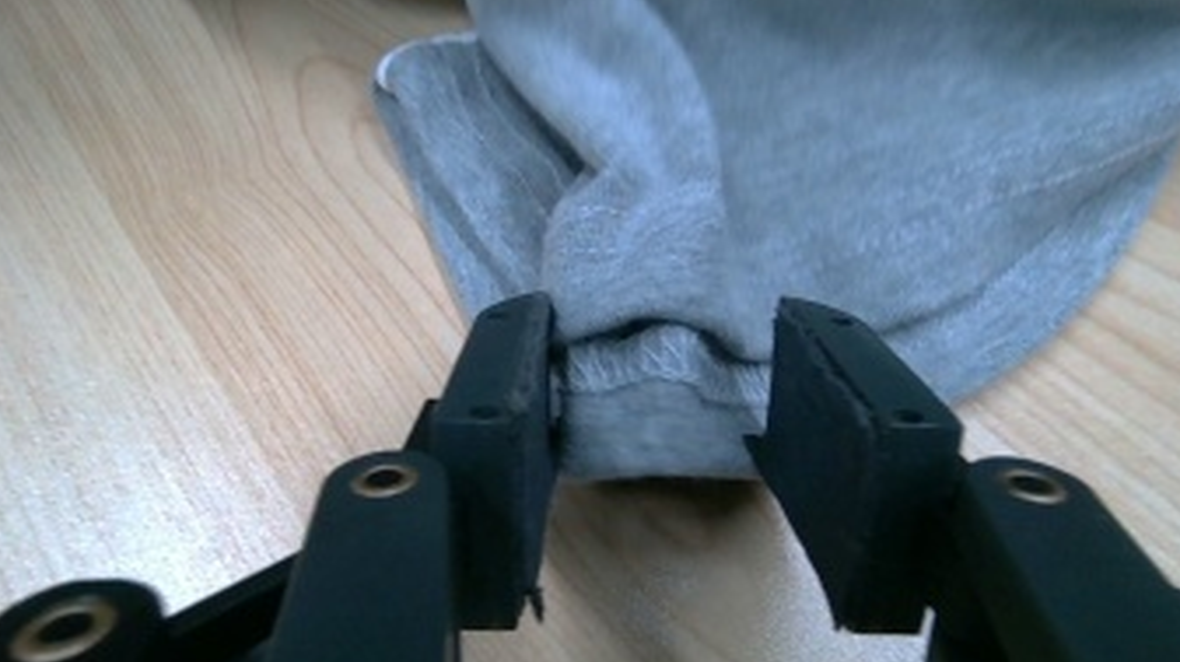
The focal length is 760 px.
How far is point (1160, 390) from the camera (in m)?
0.124
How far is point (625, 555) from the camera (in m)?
0.109
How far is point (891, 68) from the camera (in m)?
0.147
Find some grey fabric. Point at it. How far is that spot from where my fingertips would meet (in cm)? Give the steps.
Where the fingertips would meet: pixel (661, 380), depth ≈ 11.2 cm
Grey fabric: pixel (852, 113), depth ≈ 14.3 cm
Ahead = object depth - fingertip depth = 14.3 - 11.2 = 3.1 cm
Right of the fingertips ≈ 3.8 cm
Down from the fingertips ≈ -4.8 cm
Distance = √(ahead² + right² + down²) = √(3.1² + 3.8² + (-4.8)²) = 6.9 cm
